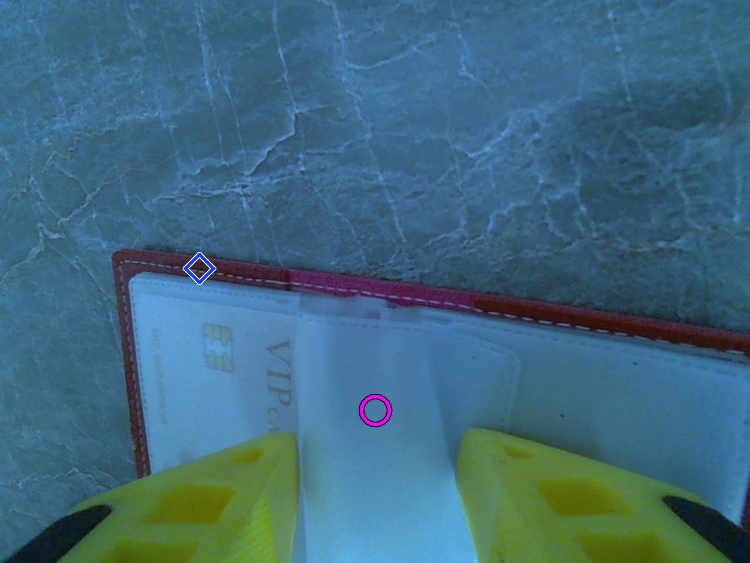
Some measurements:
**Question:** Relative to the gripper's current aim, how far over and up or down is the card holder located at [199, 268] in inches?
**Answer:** Left 2 inches and up 1 inch

